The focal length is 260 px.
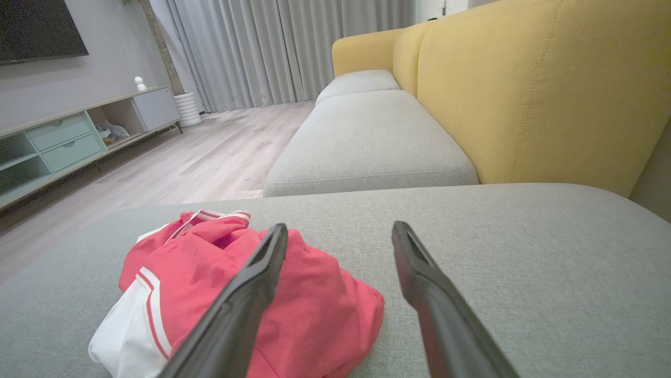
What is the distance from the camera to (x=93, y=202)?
1.599m

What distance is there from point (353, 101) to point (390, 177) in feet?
2.573

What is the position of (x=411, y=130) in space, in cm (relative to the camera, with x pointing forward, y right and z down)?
(79.3, 23.0, -24.5)

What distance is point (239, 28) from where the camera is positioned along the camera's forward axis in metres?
3.238

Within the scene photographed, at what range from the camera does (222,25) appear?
3.225 m

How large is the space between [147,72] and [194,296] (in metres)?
3.651

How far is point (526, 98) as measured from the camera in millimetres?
488

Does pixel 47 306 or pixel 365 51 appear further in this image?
pixel 365 51

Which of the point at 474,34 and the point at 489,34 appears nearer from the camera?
the point at 489,34

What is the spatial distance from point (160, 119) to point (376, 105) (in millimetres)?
2465

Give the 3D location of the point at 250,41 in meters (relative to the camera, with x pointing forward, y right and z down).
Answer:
(3.303, -1.105, -2.195)

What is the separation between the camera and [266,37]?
3270mm

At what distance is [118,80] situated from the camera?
247.5 centimetres

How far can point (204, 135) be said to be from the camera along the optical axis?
266.8 centimetres

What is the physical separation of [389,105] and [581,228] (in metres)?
0.918

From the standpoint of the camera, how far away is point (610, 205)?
0.376m

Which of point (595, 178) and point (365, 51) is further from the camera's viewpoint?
point (365, 51)

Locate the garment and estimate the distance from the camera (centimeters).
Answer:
(325,304), 19.0 centimeters
